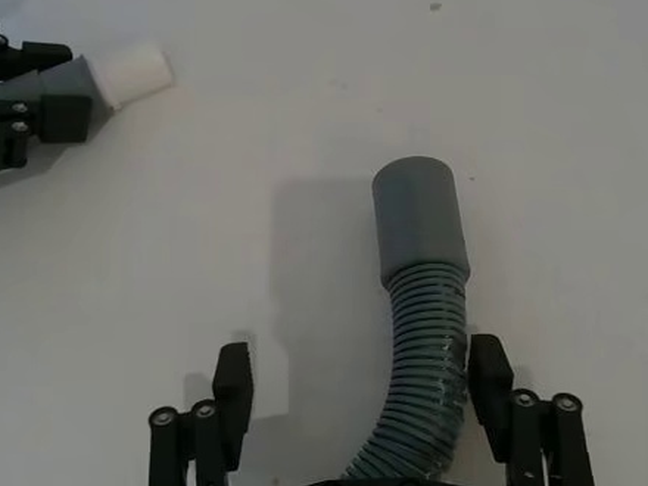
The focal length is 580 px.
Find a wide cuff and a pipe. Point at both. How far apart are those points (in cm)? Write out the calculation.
Wide cuff: at (420, 218), depth: about 17.8 cm
Pipe: at (424, 330), depth: about 16.8 cm
Difference across the image: about 3.3 cm
Depth difference = 17.8 - 16.8 = 1.0 cm
Straight-line distance = sqrt(difference across the image^2 + depth difference^2) = sqrt(3.3^2 + 1.0^2) = 3.4 cm
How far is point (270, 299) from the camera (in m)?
0.206
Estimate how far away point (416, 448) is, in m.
0.158
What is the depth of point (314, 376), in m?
0.193
